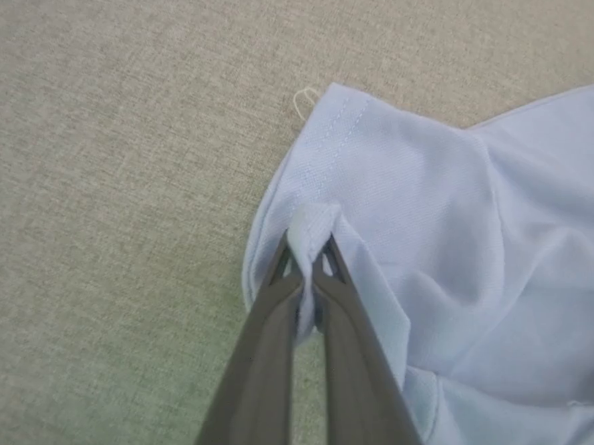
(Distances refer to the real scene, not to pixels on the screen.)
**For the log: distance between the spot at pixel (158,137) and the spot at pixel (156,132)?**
2mm

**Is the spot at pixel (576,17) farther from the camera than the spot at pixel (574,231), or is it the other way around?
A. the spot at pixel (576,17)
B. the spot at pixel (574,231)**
A

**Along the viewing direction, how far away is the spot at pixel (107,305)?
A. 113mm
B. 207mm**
A

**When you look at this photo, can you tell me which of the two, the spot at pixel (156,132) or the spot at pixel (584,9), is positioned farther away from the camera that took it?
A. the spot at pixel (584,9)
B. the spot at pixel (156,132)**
A

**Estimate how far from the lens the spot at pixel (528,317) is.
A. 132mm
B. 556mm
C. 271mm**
A

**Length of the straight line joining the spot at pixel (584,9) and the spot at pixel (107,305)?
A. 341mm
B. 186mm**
A

